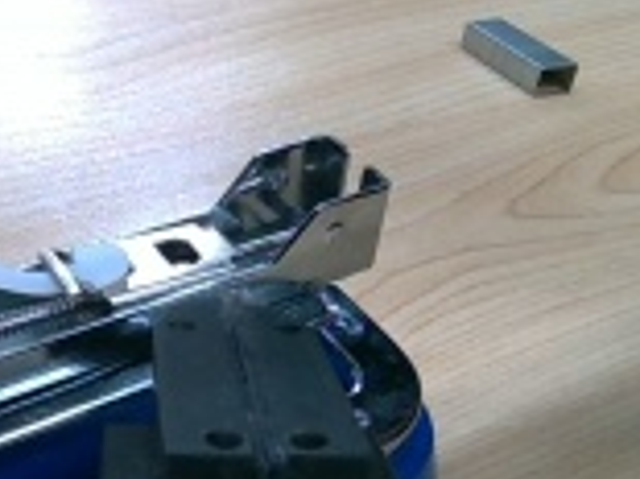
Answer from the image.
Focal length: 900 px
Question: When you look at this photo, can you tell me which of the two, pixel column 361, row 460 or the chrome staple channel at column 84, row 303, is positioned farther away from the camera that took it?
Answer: The chrome staple channel at column 84, row 303, I'd say.

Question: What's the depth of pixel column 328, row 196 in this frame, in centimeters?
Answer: Roughly 11.5 centimeters.

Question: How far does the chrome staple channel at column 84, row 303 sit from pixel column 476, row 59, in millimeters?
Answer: They're about 208 millimeters apart.

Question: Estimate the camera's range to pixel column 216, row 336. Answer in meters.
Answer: Pixel column 216, row 336 sits about 0.094 meters away.

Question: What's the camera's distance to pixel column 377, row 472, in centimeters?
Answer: I'd say 7.6 centimeters.

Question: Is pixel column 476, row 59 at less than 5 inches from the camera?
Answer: No.

